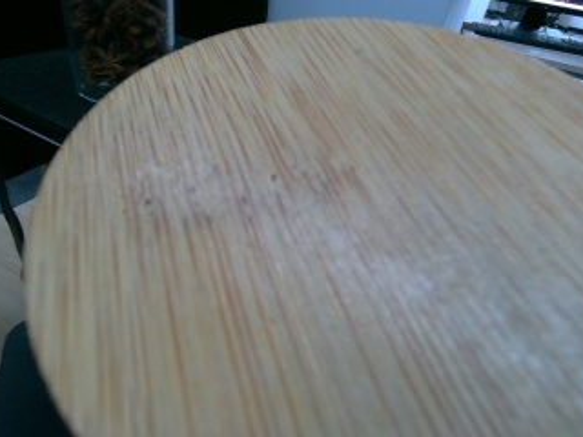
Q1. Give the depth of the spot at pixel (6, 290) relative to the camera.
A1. 36 cm

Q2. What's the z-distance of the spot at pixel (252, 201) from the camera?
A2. 6 cm

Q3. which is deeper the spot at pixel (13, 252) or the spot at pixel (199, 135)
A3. the spot at pixel (13, 252)

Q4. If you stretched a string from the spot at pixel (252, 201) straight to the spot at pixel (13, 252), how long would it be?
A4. 44 cm

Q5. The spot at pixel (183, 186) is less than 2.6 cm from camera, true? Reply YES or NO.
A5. NO

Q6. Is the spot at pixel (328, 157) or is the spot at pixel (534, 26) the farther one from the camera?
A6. the spot at pixel (534, 26)

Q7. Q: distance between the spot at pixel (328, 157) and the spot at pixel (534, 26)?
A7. 165 cm

